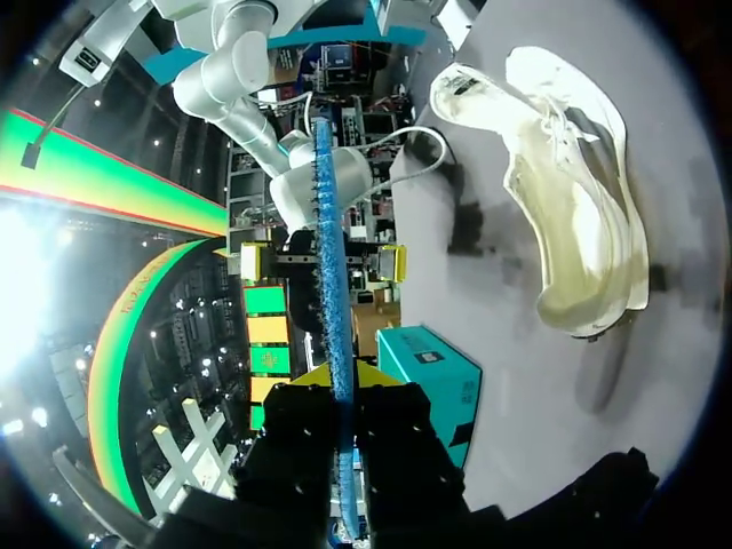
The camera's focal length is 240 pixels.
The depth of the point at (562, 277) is 0.15 metres.
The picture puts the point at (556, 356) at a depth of 0.21 metres.
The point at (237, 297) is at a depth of 6.08 metres.
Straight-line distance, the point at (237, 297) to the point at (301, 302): 6.71 metres.
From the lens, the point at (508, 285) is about 0.31 metres away.
